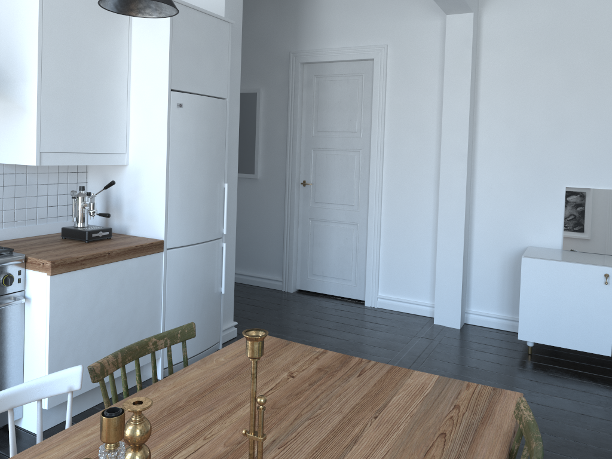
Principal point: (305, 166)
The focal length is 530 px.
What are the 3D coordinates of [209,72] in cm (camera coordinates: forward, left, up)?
(357, 66, 64)

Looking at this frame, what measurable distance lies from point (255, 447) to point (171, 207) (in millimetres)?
2155

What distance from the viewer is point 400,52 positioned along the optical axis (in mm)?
4862

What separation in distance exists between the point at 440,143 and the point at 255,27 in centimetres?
234

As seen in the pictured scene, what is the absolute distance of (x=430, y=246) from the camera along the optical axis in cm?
475

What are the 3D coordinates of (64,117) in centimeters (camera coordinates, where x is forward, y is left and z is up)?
(296, 136, 28)

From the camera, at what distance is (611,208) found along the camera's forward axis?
406cm

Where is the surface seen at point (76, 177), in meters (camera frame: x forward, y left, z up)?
(3.50, 1.52, -0.07)

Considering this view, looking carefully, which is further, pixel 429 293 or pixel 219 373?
pixel 429 293

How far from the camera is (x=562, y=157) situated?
424 centimetres

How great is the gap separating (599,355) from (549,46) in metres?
2.43

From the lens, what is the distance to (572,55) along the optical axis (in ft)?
13.8

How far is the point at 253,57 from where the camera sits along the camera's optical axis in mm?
5625

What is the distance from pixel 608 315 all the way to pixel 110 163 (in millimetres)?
3467

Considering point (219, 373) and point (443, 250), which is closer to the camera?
point (219, 373)

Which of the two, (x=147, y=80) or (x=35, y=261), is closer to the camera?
(x=35, y=261)

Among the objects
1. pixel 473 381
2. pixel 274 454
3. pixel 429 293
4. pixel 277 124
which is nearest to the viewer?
pixel 274 454

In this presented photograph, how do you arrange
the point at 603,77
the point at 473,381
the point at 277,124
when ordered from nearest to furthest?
the point at 473,381, the point at 603,77, the point at 277,124

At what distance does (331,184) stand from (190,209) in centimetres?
210

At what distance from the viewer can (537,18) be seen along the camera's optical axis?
432 centimetres

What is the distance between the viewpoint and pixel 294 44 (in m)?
5.39

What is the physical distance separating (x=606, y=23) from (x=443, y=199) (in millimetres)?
1860

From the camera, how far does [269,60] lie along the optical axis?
5.53 metres
